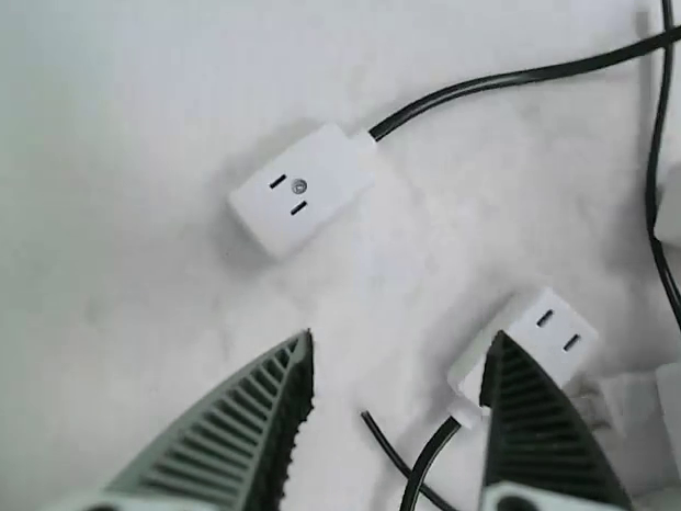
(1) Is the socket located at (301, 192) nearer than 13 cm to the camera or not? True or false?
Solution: false
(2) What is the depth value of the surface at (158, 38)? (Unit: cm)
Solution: 21.1 cm
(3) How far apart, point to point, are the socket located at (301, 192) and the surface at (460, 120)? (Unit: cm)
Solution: 7.3 cm
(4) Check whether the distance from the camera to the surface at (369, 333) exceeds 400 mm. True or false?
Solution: false
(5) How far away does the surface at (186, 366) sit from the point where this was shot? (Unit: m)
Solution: 0.202 m
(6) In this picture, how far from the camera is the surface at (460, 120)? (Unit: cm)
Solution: 20.4 cm
